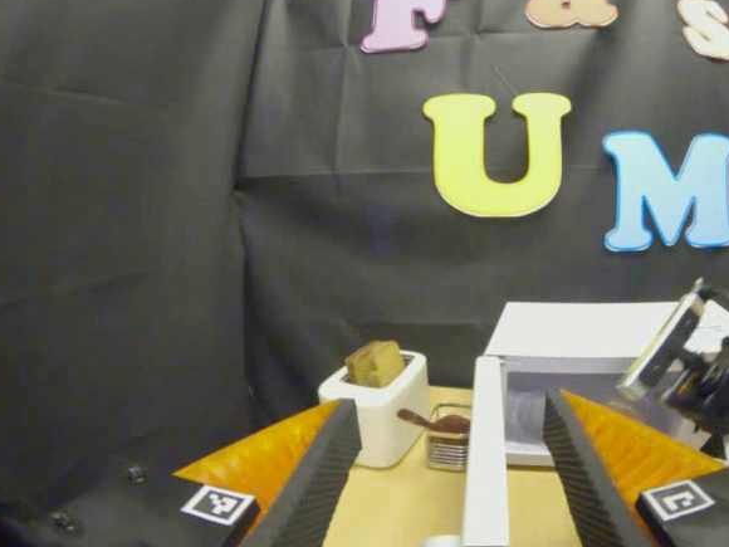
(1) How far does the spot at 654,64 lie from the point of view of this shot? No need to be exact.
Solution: 691 millimetres.
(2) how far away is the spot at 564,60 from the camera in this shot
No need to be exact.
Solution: 786 millimetres.
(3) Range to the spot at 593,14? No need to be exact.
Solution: 723 millimetres.
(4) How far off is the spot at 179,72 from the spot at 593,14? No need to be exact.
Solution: 1084 millimetres.
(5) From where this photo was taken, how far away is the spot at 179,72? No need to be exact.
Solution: 774 millimetres.
